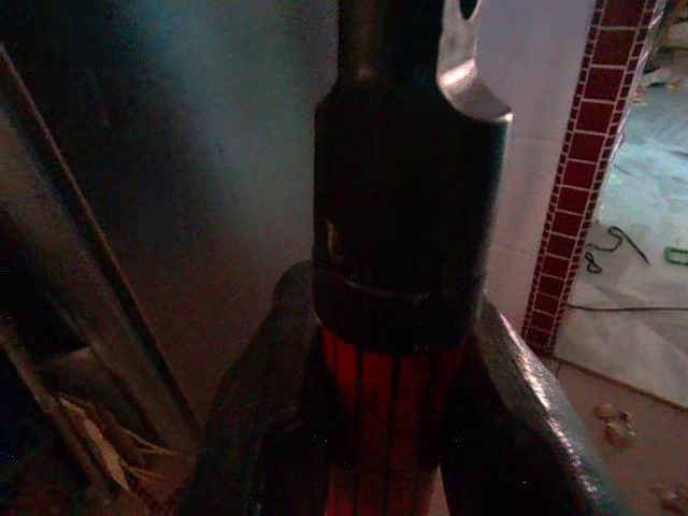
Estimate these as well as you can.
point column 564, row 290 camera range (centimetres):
82.1
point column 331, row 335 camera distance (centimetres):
6.3
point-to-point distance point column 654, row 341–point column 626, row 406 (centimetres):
19.3
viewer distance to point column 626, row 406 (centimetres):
80.4
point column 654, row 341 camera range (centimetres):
90.9
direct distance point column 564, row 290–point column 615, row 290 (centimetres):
31.3
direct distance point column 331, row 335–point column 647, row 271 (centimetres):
126.0
